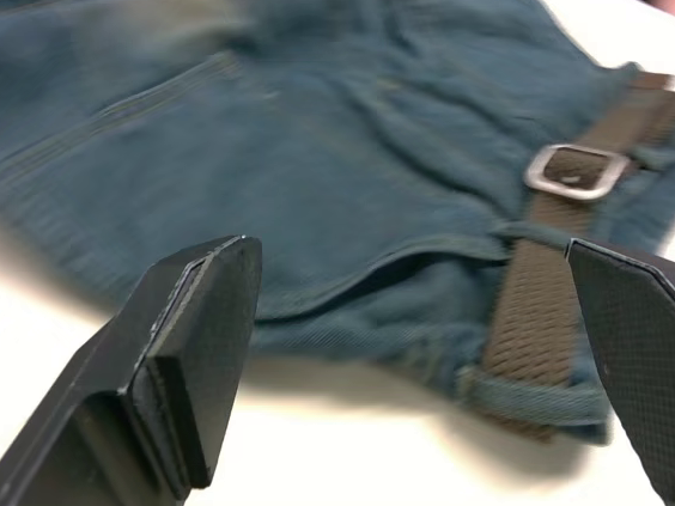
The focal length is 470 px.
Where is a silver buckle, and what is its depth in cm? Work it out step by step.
Pixel: (618, 163)
Edges: (531, 163), (616, 180)
Span in the image = √((616 - 531)² + (180 - 163)²) = 87 px
True span ≈ 3.8 cm
Distance = focal length · true span / span in the image = 470 · 3.8 / 87 = 20.5 cm
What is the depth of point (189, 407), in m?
0.06
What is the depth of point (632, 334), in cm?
7.6
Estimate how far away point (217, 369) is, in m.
0.07
